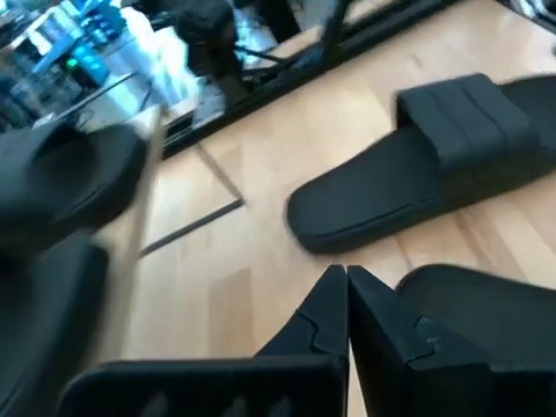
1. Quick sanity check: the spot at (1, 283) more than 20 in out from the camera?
no
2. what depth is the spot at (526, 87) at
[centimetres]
29.0
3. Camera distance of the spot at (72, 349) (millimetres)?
157
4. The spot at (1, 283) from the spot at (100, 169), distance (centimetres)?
8.7
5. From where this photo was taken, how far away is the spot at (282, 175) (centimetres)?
44.2
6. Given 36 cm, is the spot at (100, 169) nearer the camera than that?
yes
